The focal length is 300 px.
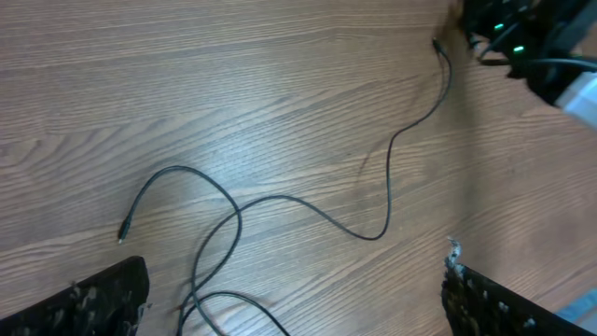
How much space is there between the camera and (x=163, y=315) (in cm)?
40.3

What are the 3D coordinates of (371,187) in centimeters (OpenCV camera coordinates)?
(12.3, 3.2, 51.8)

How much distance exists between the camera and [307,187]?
1.578 feet

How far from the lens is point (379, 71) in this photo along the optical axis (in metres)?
0.539

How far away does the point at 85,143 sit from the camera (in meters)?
0.388

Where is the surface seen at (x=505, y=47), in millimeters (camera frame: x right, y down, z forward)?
(316, -187, 461)

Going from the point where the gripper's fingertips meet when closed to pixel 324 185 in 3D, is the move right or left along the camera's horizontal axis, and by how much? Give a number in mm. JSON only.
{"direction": "right", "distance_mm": 41}

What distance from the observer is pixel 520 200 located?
2.072 feet

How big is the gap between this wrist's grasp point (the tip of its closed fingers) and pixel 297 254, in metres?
0.386

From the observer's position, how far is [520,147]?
642 millimetres

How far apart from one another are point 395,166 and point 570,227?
1.587 ft

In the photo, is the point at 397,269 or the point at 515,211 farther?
the point at 515,211

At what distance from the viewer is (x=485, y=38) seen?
50.9 cm

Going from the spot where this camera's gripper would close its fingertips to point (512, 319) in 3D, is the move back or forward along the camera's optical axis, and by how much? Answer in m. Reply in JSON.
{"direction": "back", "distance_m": 0.029}

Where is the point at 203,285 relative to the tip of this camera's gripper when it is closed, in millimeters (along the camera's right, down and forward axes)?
(-133, 129, 327)

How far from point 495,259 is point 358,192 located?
0.335 meters

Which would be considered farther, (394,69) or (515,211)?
(515,211)

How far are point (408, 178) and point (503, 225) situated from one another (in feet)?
0.818

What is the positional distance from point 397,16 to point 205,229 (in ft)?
1.650

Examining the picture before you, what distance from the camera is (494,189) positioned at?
2.002ft

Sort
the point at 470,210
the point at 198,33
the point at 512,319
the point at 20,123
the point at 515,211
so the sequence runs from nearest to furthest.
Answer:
the point at 512,319 < the point at 20,123 < the point at 198,33 < the point at 470,210 < the point at 515,211

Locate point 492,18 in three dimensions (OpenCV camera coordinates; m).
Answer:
(0.309, -0.240, 0.480)

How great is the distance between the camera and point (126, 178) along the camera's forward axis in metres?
0.400

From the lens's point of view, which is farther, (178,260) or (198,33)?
(198,33)

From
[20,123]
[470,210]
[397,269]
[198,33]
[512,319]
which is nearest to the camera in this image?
[512,319]

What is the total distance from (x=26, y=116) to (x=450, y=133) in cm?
66.1

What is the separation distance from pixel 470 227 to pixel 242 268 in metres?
0.438
